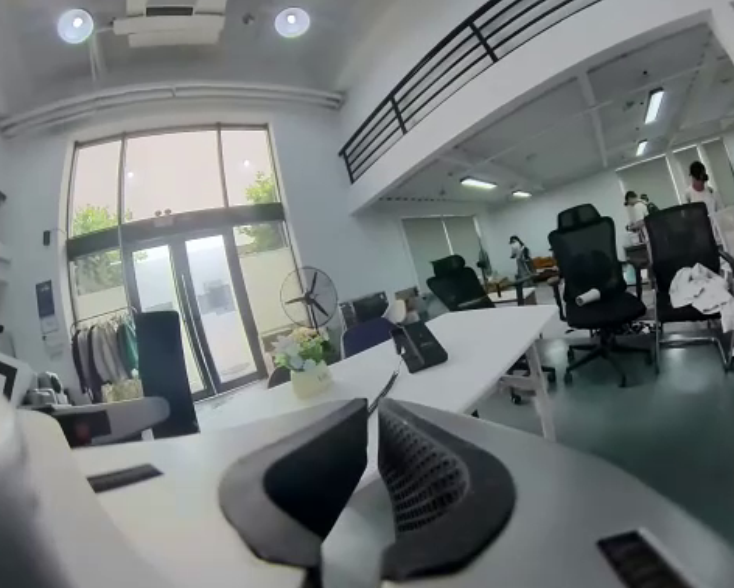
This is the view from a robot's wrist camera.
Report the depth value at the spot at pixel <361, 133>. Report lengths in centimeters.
The spot at pixel <361, 133> sits about 373 cm away.
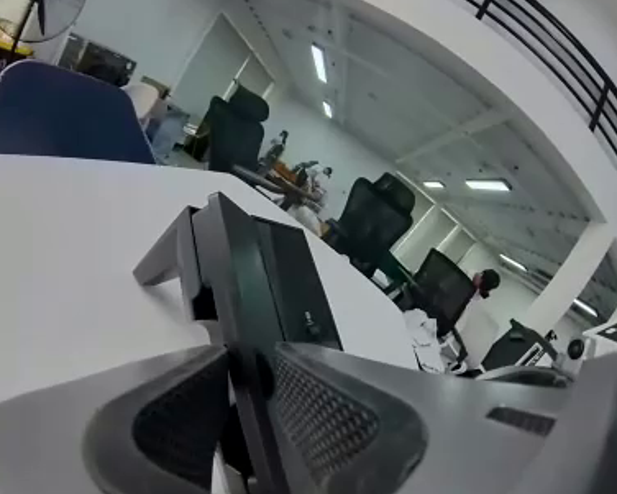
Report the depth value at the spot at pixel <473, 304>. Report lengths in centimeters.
The spot at pixel <473, 304> sits about 176 cm away.
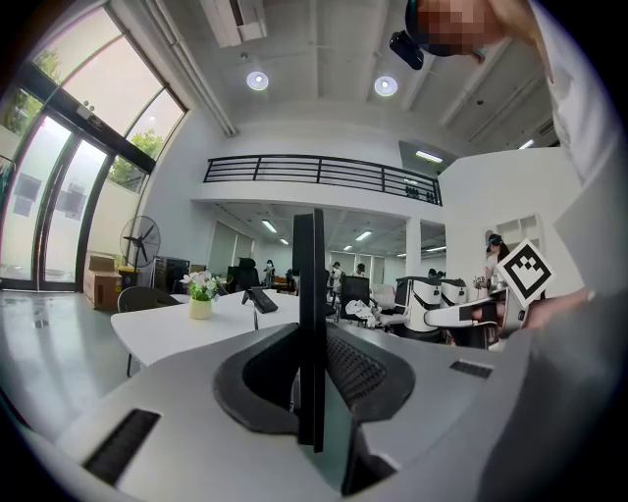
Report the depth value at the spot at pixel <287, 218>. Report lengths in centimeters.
The spot at pixel <287, 218> sits about 452 cm away.
